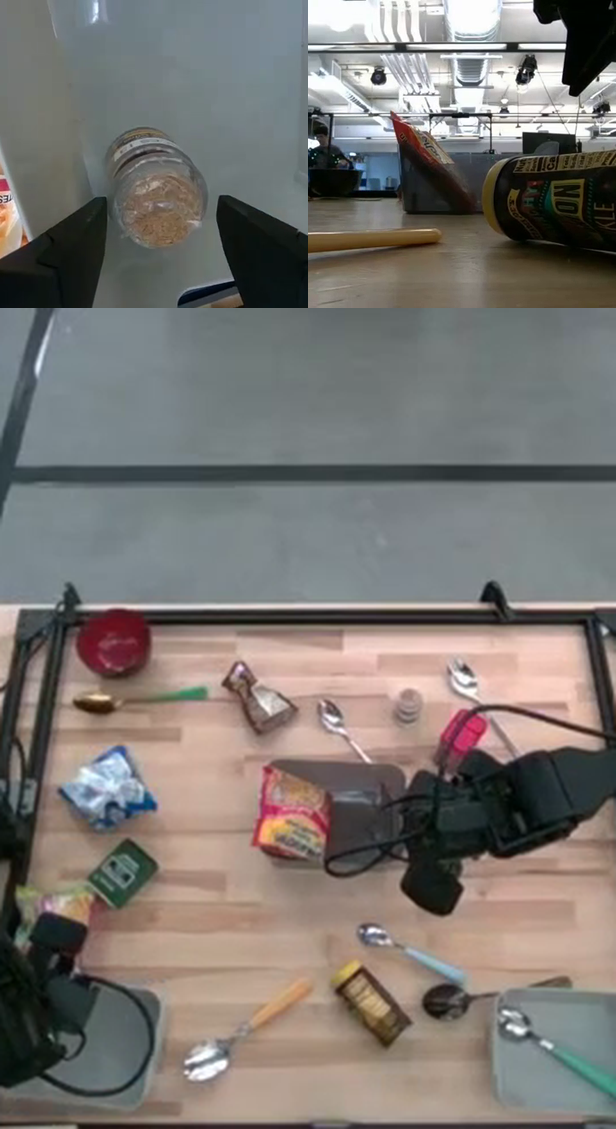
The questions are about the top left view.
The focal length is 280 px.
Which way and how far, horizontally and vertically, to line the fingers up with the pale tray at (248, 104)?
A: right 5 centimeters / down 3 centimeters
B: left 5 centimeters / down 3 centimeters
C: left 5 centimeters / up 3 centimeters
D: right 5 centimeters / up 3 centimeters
D
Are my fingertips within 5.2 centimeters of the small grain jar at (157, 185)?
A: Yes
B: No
A
